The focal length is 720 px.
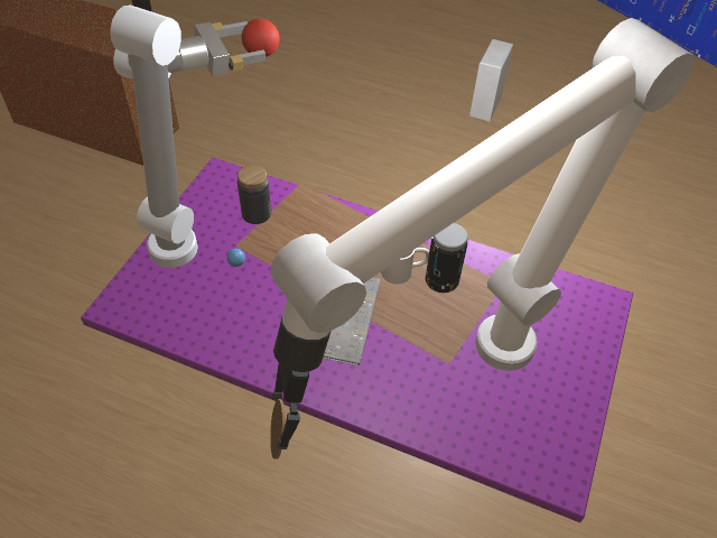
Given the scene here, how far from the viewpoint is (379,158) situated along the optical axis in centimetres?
288.8

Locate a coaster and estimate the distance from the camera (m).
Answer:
[277,427], 1.096 m

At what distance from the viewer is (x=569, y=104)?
3.112 feet

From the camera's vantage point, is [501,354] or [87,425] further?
[87,425]

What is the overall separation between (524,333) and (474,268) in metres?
0.254

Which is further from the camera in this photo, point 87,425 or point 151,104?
point 87,425

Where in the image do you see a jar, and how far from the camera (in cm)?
(446, 259), 143.5 cm

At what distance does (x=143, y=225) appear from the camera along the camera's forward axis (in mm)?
1482

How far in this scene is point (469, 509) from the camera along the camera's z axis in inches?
78.42

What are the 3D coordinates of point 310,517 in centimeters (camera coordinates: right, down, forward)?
(-13.0, 68.0, 196.5)

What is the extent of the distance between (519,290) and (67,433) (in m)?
1.479

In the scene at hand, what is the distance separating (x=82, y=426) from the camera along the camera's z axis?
6.936 feet

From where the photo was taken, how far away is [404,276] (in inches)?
60.01

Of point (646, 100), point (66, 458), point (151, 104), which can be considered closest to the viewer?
point (646, 100)

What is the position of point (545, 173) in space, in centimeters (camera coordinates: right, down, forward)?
(74.5, -38.2, 286.3)

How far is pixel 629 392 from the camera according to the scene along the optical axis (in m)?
2.241

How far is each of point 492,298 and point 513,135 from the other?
24.76 inches

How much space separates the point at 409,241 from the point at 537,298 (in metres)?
0.401

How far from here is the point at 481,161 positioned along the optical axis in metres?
0.937
